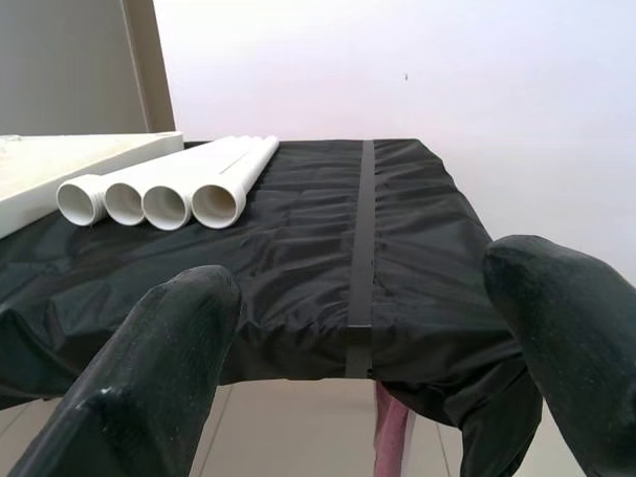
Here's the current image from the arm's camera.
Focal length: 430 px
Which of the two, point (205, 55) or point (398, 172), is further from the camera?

Point (205, 55).

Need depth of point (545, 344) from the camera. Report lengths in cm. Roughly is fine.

About 8 centimetres.

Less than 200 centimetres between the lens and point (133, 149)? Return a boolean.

True

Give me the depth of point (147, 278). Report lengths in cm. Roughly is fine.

About 35 centimetres.

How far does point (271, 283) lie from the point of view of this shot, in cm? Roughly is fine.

About 34 centimetres.

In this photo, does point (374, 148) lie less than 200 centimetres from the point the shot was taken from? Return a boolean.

True

